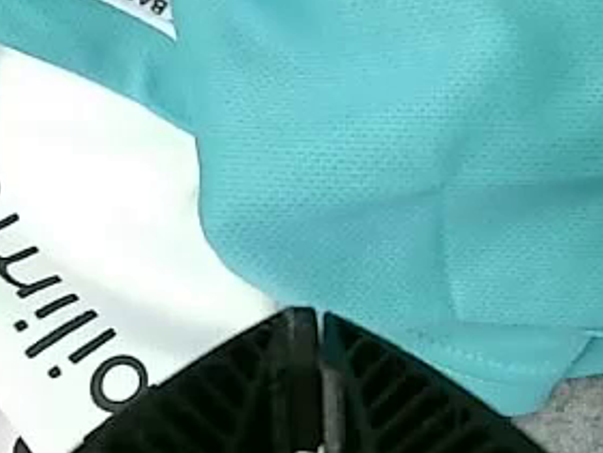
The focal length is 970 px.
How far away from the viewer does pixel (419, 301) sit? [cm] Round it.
21 cm from the camera.
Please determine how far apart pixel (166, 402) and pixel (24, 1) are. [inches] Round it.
approx 5 in
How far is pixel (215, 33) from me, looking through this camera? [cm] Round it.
Depth: 20 cm.
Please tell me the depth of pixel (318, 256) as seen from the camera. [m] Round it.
0.20 m.
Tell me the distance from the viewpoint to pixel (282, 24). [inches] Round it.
The camera is 8 in from pixel (282, 24).
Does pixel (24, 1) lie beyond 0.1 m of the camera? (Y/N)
Y
